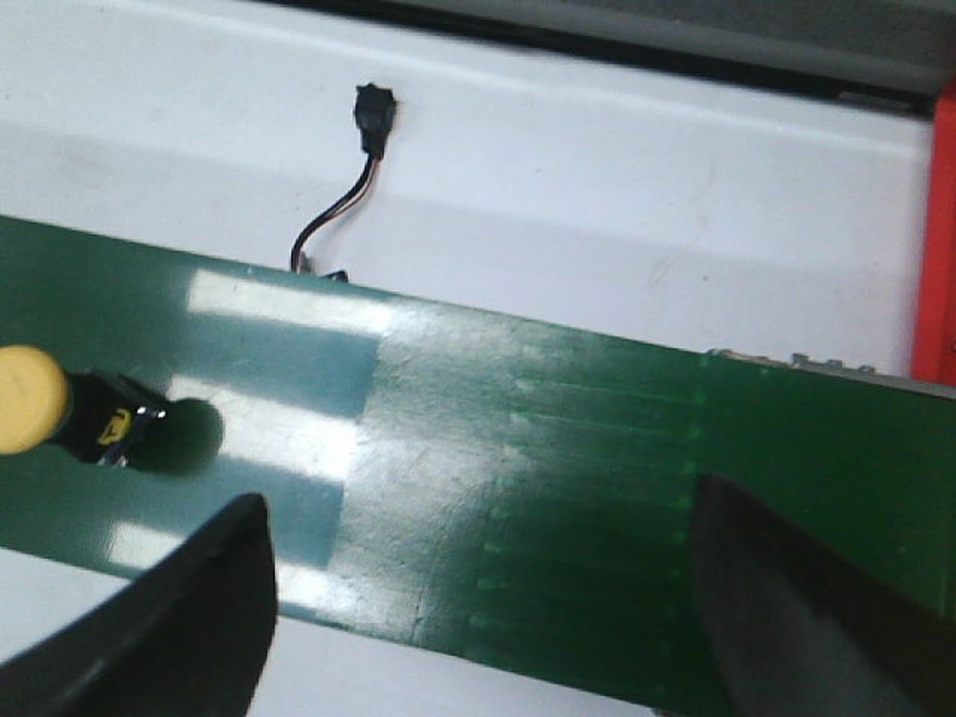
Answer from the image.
### To keep clear of the cap near (35,389), which way should the gripper head, left or right, from the camera's view?
right

### If a crop box centered on the cap near (35,389) were slid until it was centered on the small black connector near (377,103), would it slide left or right?
right

